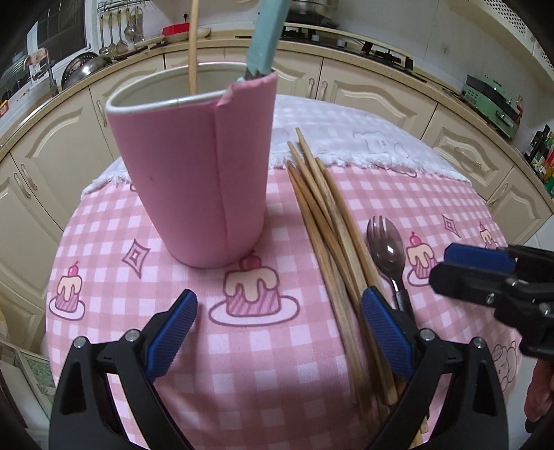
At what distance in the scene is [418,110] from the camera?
20.06 inches

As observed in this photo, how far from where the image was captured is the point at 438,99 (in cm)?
43.6

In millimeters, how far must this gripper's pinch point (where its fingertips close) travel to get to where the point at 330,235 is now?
54

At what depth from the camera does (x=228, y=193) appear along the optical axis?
9.3 cm

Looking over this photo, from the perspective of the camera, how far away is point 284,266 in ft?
0.472

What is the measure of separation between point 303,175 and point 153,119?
0.153m

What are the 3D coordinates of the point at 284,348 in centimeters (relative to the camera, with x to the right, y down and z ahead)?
(0.3, 6.8, 11.2)

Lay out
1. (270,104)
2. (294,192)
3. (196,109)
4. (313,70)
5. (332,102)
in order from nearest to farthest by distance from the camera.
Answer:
(196,109)
(270,104)
(294,192)
(313,70)
(332,102)

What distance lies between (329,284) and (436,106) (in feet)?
2.395

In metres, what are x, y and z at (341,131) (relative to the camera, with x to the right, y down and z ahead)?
(0.085, -0.136, 0.259)

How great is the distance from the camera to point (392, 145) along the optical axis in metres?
0.256

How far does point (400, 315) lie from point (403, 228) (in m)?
0.116

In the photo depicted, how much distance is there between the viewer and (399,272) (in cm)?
13.9

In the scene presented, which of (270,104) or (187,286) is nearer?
(270,104)

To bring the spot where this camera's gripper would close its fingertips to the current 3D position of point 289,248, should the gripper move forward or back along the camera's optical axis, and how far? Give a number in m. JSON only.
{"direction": "forward", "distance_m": 0.022}

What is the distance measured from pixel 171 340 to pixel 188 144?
8.2cm

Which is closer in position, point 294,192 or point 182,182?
point 182,182

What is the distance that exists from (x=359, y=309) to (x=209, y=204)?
0.109 m

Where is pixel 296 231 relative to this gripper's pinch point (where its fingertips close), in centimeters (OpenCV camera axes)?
(1.4, -3.5, 3.1)

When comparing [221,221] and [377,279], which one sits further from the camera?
[377,279]

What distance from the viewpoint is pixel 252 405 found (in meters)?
0.090

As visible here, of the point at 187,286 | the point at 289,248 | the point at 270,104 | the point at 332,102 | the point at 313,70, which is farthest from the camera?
the point at 332,102

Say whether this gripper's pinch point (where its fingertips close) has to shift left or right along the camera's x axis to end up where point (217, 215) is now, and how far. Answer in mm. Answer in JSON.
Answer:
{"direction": "left", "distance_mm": 29}

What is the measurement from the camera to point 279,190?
0.607 feet

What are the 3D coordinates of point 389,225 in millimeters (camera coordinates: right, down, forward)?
(91, -5, 160)

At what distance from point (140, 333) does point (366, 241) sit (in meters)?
0.162

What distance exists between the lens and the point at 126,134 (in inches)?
2.24
